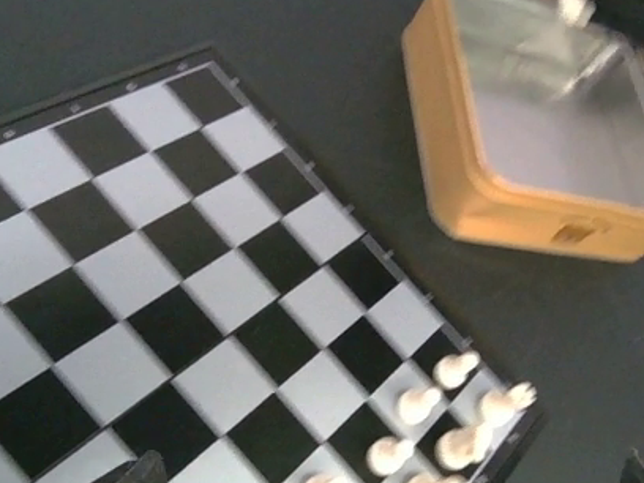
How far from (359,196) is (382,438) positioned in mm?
145

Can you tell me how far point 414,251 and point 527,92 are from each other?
0.20 m

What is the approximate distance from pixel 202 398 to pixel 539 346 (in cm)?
20.5

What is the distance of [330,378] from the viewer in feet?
0.94

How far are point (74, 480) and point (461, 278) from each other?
0.747ft

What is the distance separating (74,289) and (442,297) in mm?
181

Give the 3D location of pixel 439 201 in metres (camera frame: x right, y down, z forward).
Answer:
(0.072, -0.024, 0.372)

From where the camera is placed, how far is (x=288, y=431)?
267 millimetres

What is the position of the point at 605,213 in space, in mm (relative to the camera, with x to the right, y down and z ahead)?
(171, -17, 359)

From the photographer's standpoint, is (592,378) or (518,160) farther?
(518,160)

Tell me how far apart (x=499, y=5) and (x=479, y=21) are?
0.70 inches

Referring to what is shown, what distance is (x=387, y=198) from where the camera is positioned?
0.37 m

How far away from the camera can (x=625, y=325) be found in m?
0.40

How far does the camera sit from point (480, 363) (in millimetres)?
321

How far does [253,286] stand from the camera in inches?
11.67

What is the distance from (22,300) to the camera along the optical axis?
0.847 feet

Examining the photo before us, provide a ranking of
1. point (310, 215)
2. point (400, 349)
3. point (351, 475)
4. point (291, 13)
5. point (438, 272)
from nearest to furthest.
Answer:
point (351, 475), point (400, 349), point (310, 215), point (438, 272), point (291, 13)

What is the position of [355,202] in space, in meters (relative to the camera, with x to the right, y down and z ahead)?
(0.019, -0.021, 0.344)

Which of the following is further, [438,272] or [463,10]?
[463,10]

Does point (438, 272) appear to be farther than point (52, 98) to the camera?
Yes

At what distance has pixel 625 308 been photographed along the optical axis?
40.3cm

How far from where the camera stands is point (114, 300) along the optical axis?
27.1 cm

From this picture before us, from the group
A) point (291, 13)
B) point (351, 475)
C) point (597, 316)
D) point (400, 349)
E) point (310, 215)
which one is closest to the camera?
point (351, 475)
